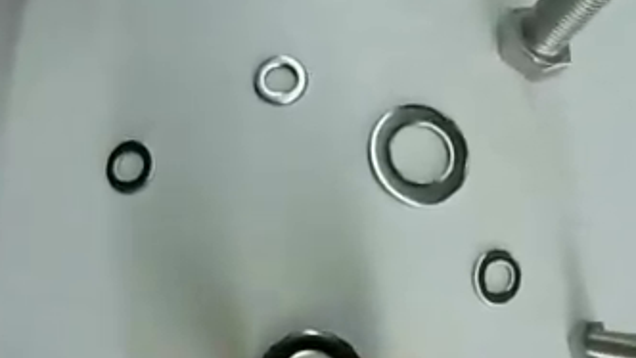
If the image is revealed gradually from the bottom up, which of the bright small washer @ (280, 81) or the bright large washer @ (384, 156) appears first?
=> the bright large washer
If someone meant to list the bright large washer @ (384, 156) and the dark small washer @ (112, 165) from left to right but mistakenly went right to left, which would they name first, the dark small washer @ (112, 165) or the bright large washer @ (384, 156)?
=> the bright large washer
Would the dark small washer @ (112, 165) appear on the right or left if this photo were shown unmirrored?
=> left
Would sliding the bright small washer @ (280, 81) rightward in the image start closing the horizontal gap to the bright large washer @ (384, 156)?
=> yes
